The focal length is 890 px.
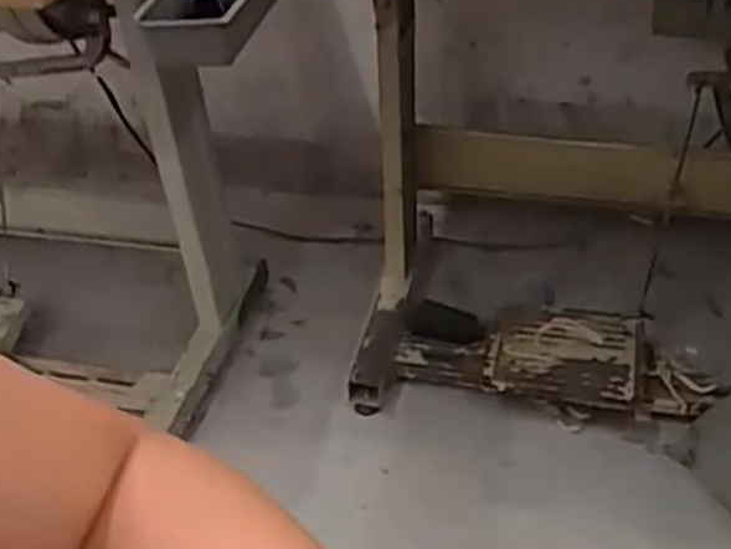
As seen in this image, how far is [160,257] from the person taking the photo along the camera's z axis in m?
1.462

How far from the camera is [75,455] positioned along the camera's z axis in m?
0.309

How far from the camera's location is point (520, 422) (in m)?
1.359

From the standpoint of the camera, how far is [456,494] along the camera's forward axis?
1.241 metres

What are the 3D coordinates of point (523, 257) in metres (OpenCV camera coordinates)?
(0.288, -0.030, 1.610)

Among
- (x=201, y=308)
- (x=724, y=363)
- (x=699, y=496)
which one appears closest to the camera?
(x=699, y=496)

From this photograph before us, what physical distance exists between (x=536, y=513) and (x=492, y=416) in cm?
20.0

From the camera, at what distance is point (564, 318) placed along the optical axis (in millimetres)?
1390

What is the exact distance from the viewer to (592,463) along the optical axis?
4.250 ft

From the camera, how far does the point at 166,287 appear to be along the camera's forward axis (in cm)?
148.2

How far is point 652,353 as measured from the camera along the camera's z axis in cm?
138.2

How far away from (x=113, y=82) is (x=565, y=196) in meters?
0.817

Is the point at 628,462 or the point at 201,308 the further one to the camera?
the point at 201,308

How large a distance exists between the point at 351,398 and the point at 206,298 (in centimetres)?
28.0

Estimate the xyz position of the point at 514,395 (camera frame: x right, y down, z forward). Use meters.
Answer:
(0.230, 0.187, 1.360)

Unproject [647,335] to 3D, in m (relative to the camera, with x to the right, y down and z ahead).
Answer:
(0.453, 0.099, 1.401)

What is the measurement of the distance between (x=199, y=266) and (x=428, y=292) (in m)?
0.434

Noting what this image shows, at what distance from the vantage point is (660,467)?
49.07 inches

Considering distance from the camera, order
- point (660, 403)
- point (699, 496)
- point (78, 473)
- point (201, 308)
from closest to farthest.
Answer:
point (78, 473) < point (699, 496) < point (660, 403) < point (201, 308)

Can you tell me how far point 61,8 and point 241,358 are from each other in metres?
0.603

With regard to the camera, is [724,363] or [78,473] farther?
[724,363]

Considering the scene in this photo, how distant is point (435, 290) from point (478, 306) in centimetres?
8.4

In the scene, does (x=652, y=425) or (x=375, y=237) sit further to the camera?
(x=375, y=237)
